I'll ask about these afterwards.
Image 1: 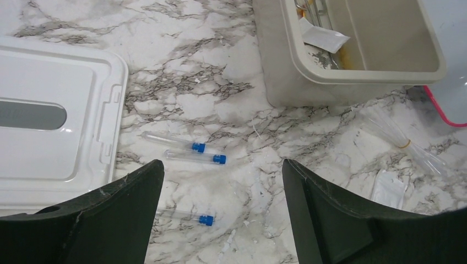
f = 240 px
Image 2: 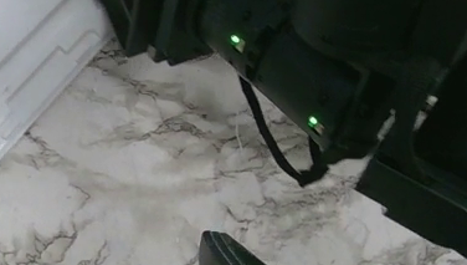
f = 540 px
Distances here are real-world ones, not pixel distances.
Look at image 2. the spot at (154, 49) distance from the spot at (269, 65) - 8.3 centimetres
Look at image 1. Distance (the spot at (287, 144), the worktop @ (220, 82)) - 14.3 centimetres
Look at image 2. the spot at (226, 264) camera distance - 11.6 centimetres
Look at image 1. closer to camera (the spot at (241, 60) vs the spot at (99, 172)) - the spot at (99, 172)
